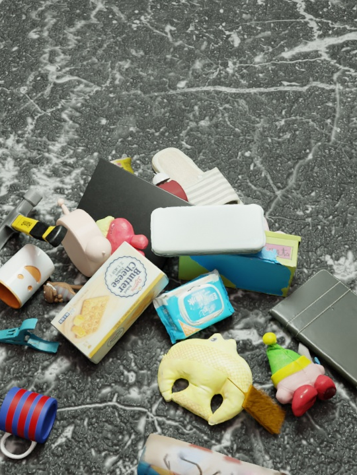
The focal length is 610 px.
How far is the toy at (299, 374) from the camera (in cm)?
105.1
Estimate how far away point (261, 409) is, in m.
1.00
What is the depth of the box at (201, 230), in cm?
111.4
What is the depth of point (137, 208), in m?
1.24
